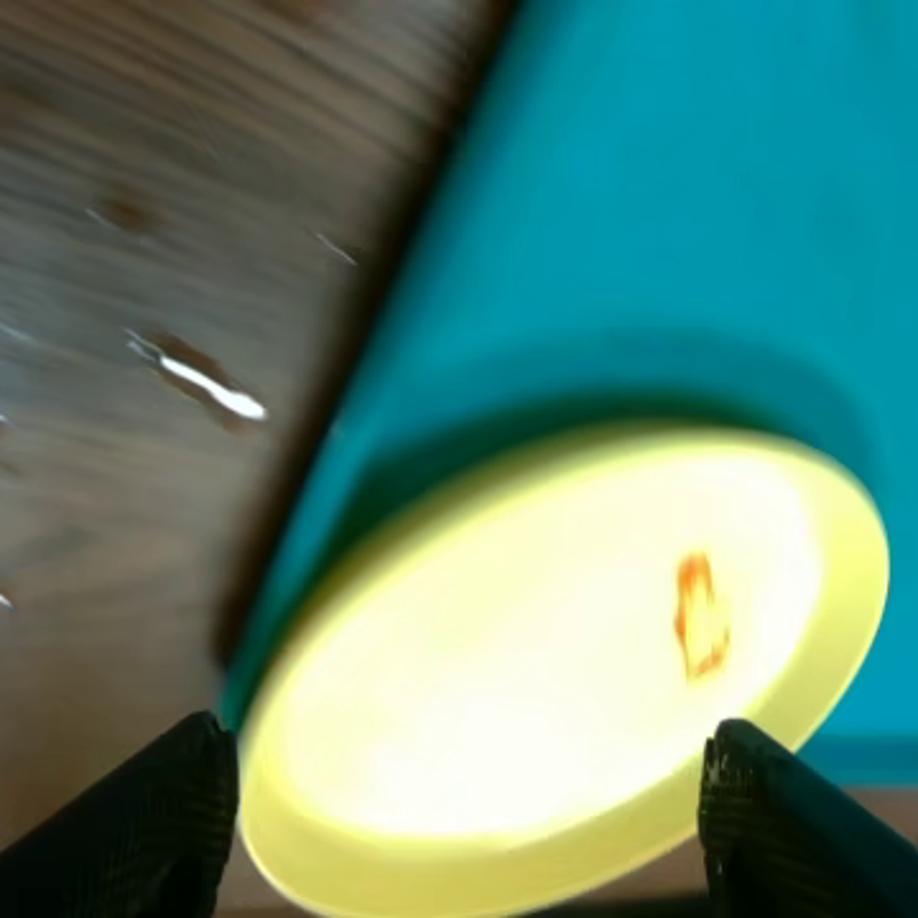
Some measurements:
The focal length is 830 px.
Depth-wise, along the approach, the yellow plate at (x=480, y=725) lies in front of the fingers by 11 centimetres.
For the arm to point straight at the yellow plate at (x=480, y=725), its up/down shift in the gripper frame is 10 centimetres down.
